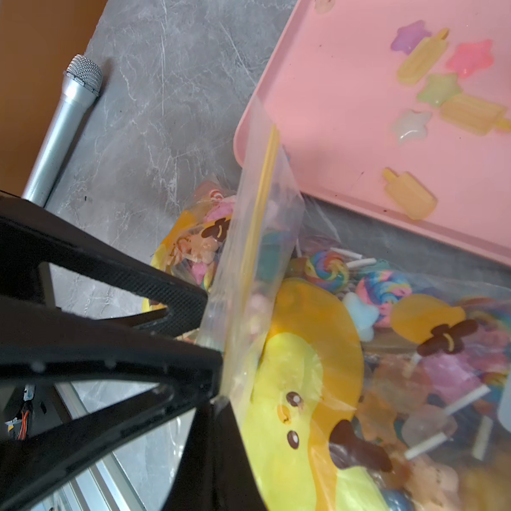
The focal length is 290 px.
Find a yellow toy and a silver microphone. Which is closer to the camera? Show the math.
Yellow toy: at (301, 439), depth ≈ 14.3 cm
Silver microphone: at (82, 75), depth ≈ 38.8 cm
Comparison: 14.3 < 38.8
Answer: yellow toy
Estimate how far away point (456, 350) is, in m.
0.121
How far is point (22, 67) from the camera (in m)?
0.468
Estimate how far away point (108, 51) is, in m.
0.437
